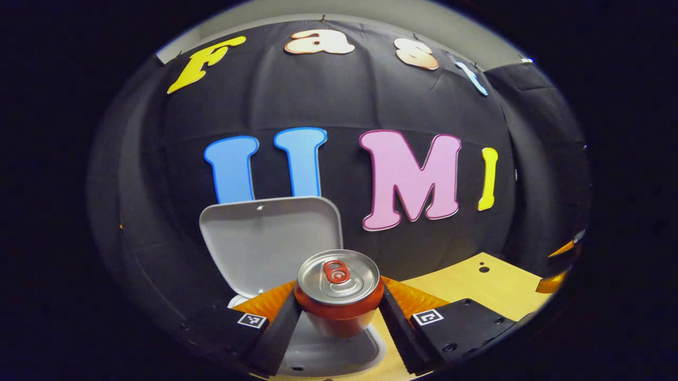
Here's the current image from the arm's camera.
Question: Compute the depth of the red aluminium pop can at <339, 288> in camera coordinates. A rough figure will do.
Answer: 9 centimetres

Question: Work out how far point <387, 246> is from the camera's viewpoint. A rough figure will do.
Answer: 50 centimetres

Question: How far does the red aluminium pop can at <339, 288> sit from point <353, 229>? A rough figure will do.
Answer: 38 centimetres

